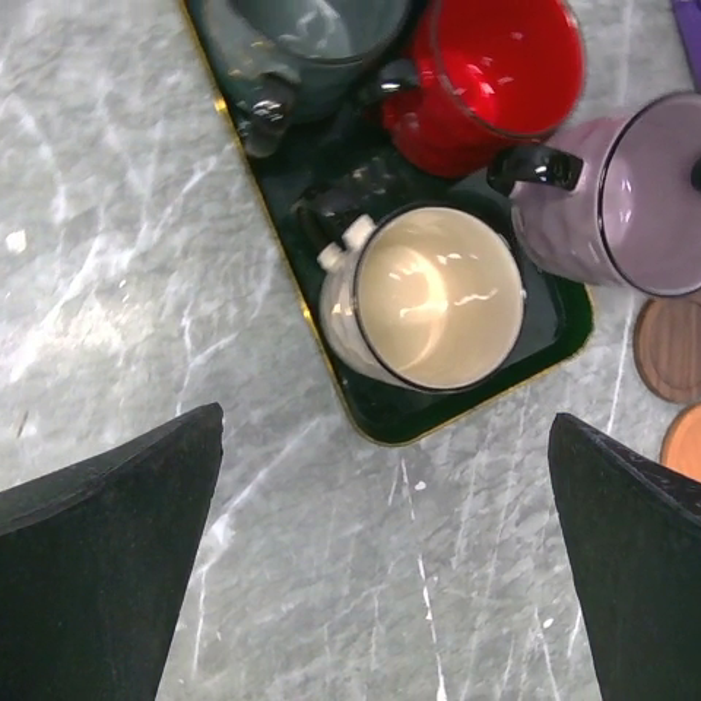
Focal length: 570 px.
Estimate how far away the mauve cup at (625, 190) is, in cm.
25.6
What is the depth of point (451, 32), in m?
0.315
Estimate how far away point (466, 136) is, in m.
0.291
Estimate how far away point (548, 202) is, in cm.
26.7
